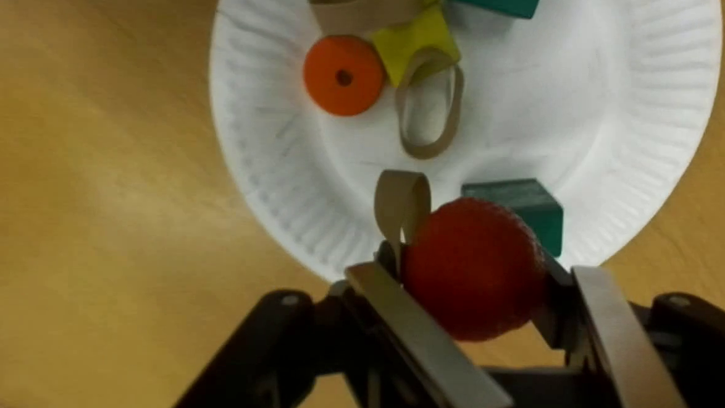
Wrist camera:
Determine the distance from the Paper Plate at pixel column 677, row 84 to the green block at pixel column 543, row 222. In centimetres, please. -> 9.2 cm
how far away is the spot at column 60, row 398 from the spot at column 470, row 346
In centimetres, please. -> Looks like 27.5 cm.
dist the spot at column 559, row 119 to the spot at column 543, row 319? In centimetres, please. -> Looks like 12.1 cm.
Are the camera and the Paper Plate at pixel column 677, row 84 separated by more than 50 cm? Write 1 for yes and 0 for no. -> 0
